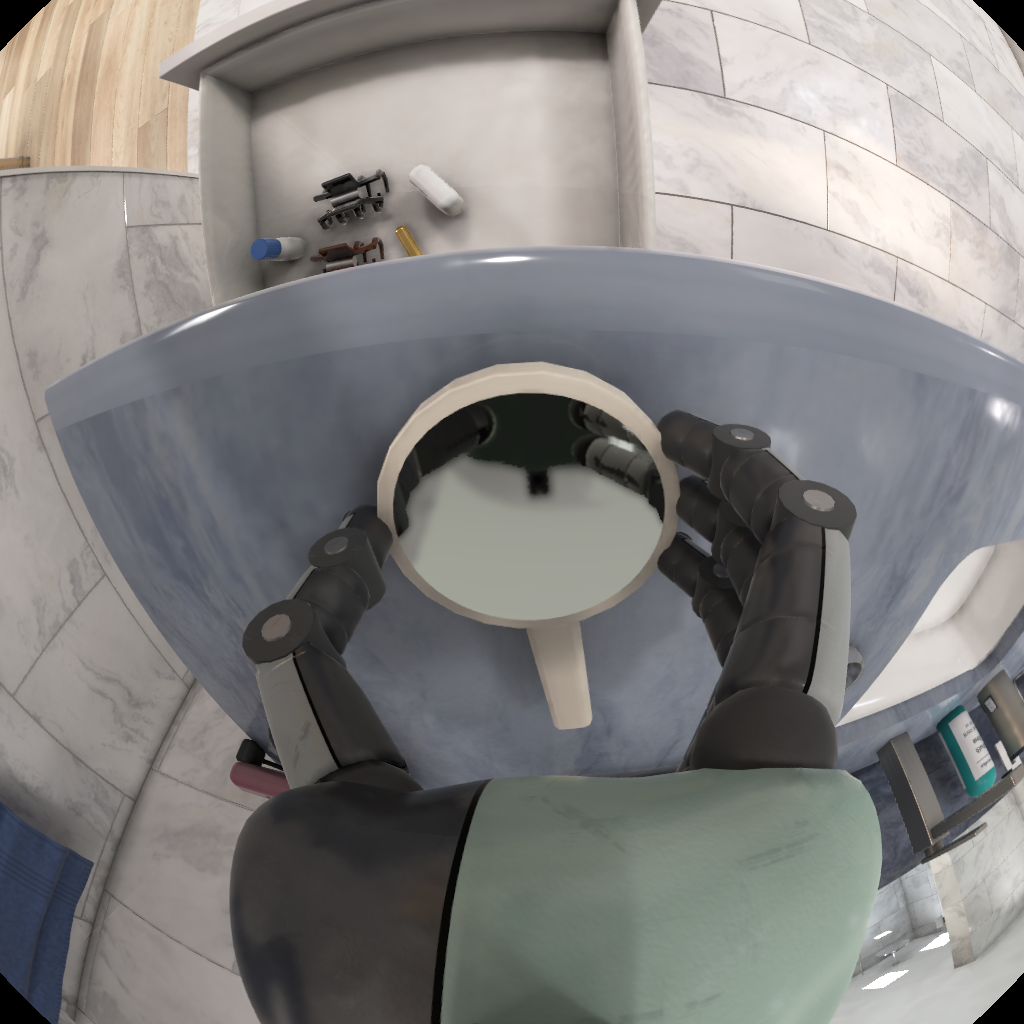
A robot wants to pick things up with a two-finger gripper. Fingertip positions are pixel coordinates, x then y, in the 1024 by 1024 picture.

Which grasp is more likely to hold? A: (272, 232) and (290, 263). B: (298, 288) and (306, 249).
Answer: A

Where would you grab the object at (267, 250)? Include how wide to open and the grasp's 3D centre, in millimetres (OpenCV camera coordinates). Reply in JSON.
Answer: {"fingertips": [[276, 267], [285, 229]], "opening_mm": 34, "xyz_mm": [-192, -219, 259]}

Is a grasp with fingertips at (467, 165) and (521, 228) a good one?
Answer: No

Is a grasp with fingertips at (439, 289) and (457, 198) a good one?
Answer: No

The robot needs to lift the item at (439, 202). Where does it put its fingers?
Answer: [[421, 210], [459, 176]]

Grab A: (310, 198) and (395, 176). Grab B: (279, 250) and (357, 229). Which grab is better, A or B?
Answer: A

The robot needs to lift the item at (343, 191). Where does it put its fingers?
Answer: [[316, 180], [388, 228]]

